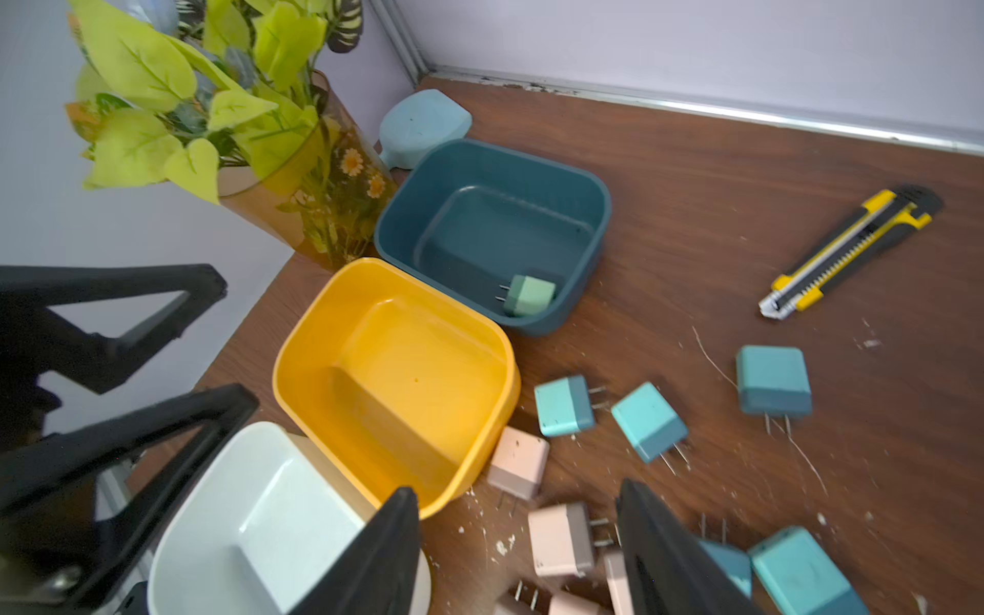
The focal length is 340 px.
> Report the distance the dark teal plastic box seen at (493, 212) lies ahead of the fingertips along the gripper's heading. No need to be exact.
Still 15 in.
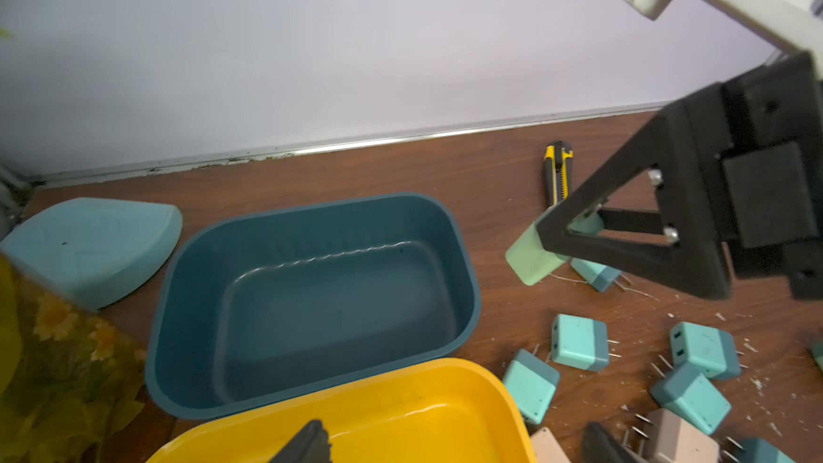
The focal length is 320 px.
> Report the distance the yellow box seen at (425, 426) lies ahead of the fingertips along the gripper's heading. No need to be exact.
Still 4 in.
